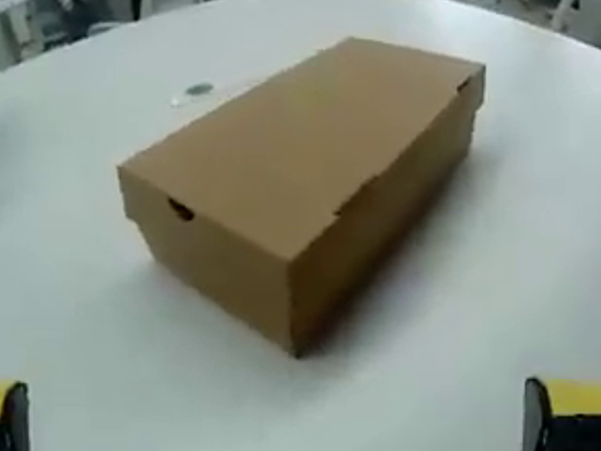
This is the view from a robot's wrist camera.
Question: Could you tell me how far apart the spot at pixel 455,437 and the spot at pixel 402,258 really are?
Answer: 14.3 centimeters

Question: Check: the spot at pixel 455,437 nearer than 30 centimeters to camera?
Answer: yes

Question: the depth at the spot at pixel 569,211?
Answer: The camera is 34.0 centimeters from the spot at pixel 569,211.

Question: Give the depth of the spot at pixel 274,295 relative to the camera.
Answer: Maybe 23.0 centimeters.

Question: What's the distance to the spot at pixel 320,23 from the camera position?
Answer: The depth is 78.8 centimeters.

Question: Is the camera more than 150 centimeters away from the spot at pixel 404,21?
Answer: no

